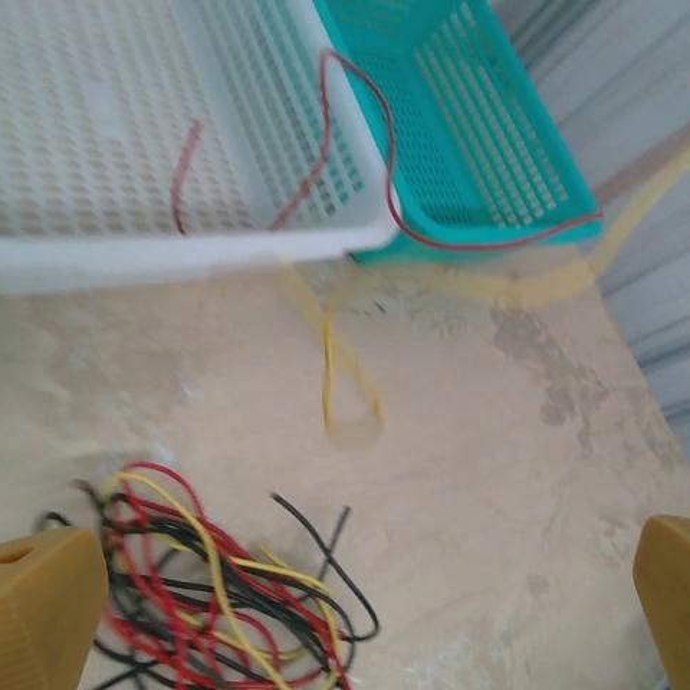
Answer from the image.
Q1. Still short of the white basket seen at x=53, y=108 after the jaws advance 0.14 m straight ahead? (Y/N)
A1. Y

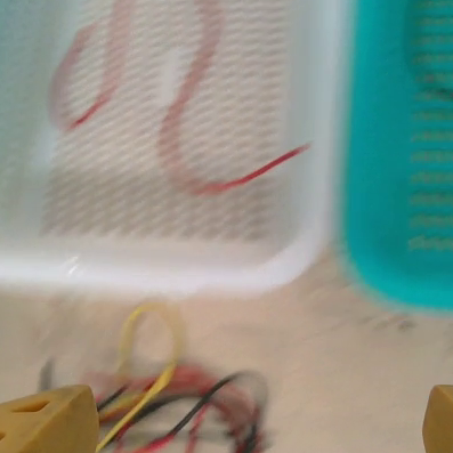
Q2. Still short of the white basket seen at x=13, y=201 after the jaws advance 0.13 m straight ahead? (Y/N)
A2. Y

